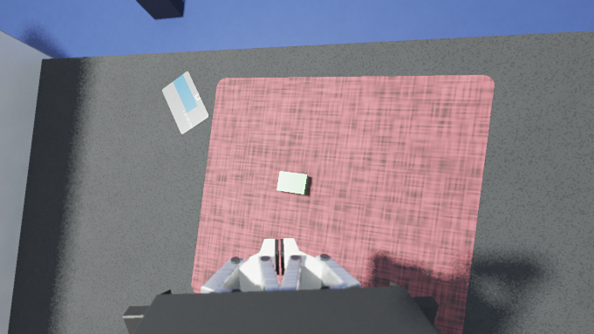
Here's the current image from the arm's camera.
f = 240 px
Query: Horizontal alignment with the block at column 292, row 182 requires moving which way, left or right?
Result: Right
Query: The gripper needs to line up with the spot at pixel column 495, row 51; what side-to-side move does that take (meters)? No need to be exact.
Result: Right by 0.25 m
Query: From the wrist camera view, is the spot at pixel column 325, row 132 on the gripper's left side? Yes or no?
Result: No
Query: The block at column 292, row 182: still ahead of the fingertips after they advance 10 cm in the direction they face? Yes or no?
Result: Yes
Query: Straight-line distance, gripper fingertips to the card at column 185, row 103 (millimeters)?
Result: 333 mm
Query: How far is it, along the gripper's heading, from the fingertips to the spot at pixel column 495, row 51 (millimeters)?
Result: 192 mm
